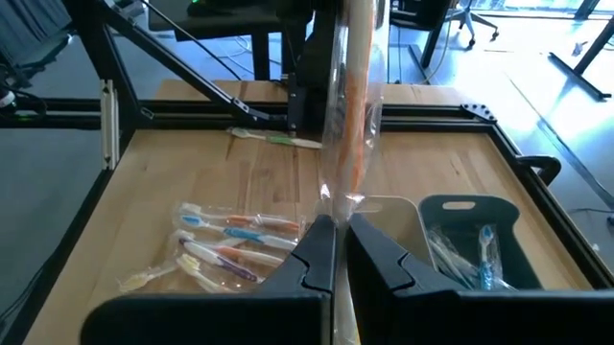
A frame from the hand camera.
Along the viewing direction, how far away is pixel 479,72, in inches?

102.4 in

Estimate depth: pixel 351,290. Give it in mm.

89 mm

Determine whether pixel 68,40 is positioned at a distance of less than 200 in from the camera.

yes

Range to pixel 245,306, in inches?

1.3 in

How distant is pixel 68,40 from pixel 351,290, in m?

3.317 m

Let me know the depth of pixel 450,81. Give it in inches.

96.9 in

